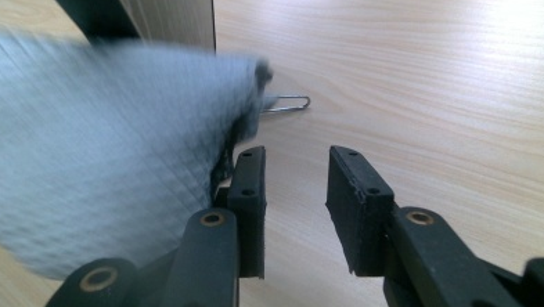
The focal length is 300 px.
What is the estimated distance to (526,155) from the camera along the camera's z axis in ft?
0.62

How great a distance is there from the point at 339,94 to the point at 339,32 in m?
0.08

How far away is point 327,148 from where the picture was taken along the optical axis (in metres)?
0.21

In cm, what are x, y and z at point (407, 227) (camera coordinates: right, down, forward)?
(2.9, 1.6, 6.4)

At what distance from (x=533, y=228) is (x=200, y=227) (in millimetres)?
191

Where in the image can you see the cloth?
[96, 168]

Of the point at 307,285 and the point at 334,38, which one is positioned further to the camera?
the point at 334,38

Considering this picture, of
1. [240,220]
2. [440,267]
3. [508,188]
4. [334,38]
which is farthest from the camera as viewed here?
[334,38]

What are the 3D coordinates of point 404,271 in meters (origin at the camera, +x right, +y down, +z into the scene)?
(0.028, 0.025, 0.064)

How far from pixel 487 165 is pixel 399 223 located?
16.5cm

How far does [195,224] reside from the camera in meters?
0.07

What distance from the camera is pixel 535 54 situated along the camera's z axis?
0.769 feet

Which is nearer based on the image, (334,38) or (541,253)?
(541,253)

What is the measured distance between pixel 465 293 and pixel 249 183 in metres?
0.05

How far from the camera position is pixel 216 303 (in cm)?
4.5

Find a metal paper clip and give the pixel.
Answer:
(287, 104)

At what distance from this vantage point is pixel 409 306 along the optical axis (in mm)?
61

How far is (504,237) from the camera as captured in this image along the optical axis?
0.542 ft

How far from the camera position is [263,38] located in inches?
11.33
